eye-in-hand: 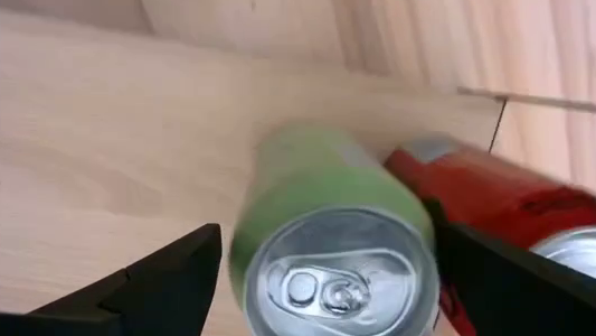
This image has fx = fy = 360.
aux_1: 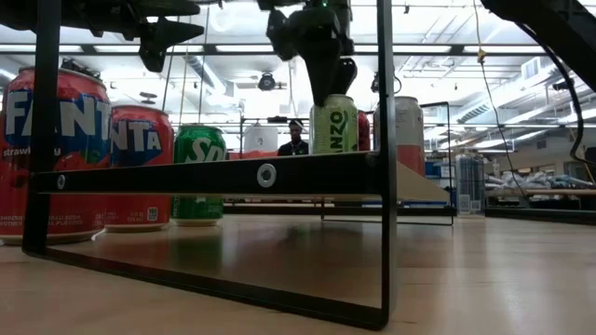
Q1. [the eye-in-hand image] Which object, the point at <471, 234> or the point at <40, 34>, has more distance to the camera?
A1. point at <40, 34>

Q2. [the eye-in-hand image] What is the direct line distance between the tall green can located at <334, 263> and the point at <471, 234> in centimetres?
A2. 3.7

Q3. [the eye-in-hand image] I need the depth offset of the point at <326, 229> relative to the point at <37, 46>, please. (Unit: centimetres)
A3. -10.1

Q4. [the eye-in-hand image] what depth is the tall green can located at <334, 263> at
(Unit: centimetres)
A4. 10.0

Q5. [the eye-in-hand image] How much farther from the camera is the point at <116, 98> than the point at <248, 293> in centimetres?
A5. 11.0

